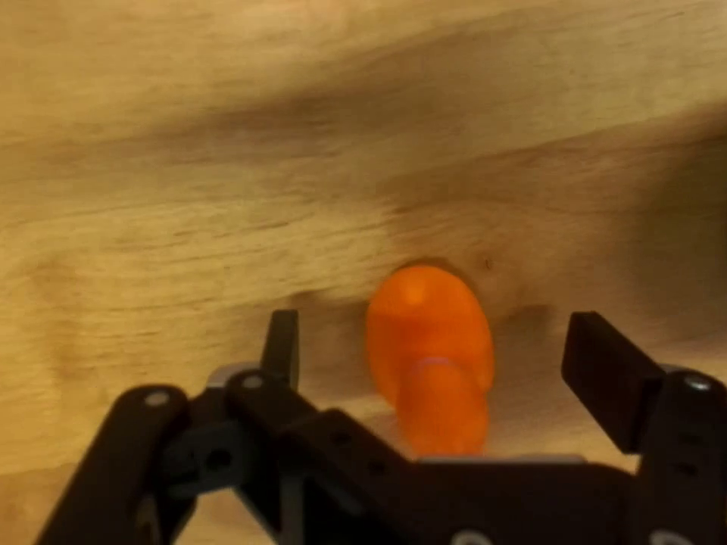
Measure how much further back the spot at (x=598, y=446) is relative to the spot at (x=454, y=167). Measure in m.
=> 0.027 m.
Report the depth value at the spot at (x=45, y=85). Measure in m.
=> 0.157 m.
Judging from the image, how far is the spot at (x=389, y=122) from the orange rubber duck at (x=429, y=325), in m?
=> 0.059 m.
